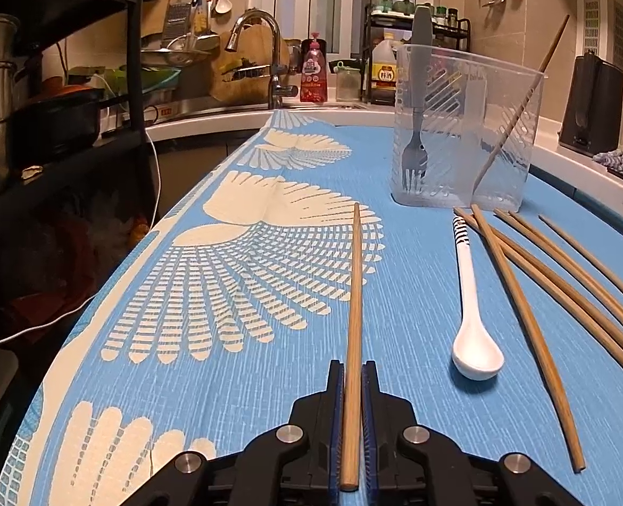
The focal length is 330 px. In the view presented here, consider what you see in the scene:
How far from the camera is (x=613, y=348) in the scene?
0.113 metres

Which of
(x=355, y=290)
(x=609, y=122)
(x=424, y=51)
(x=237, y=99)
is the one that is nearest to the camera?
(x=355, y=290)

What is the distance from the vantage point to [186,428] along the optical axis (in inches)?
4.00

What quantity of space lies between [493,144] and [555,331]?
0.202m

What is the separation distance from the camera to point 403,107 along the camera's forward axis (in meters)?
0.265

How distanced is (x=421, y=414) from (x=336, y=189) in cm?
25.8

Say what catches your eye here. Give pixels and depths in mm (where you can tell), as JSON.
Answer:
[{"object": "clear plastic holder", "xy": [464, 129]}, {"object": "wooden chopstick", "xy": [354, 305], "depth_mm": 165}, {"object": "white spoon", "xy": [475, 336], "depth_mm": 129}, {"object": "blue patterned cloth", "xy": [225, 282], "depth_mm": 182}, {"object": "fork", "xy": [414, 150], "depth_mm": 280}]

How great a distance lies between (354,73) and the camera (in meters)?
1.125

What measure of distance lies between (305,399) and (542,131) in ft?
3.568

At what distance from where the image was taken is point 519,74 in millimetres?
227

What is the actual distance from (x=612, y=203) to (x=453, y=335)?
36.2 centimetres

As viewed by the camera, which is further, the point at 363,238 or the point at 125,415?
the point at 363,238

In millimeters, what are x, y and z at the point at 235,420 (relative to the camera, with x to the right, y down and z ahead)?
(-29, 60, 107)

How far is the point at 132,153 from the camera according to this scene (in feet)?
2.266

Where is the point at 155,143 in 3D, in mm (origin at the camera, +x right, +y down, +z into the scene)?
(-400, -282, 735)

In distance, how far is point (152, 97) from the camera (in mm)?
1003

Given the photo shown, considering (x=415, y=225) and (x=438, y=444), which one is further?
(x=415, y=225)

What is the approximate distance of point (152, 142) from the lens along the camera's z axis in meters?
0.730
